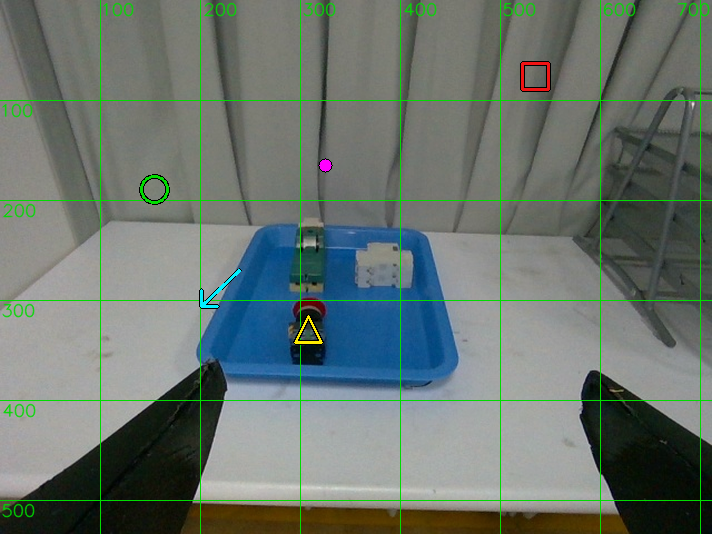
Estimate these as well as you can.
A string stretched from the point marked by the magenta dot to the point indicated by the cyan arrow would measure 29.2 centimetres.
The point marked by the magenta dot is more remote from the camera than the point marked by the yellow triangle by 23.3 centimetres.
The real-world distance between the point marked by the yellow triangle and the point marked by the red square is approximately 48.4 centimetres.
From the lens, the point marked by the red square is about 62.7 centimetres away.
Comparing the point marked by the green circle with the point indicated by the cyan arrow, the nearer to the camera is the point indicated by the cyan arrow.
